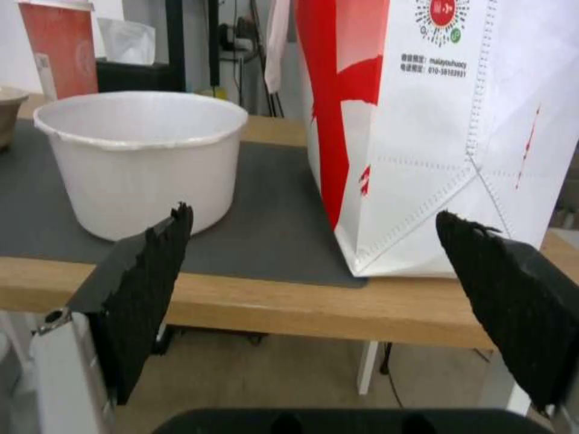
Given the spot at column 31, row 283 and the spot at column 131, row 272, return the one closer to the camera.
The spot at column 131, row 272.

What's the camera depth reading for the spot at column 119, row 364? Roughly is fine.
0.08 meters.

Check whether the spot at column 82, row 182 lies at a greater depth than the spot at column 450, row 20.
Yep.

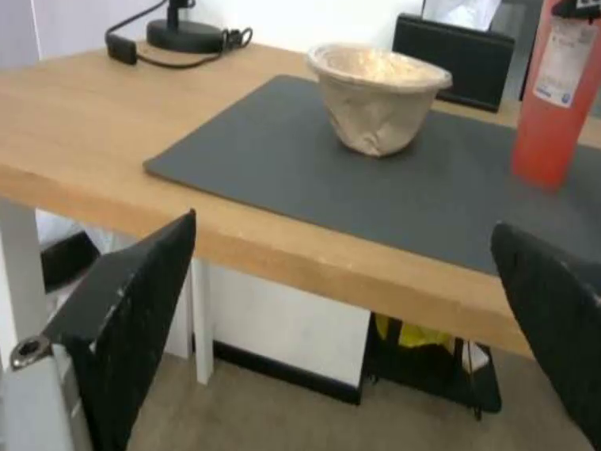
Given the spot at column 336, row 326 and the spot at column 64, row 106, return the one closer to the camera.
The spot at column 64, row 106.

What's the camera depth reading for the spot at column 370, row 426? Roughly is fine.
1.14 meters.

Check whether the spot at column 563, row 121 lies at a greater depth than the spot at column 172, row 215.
Yep.

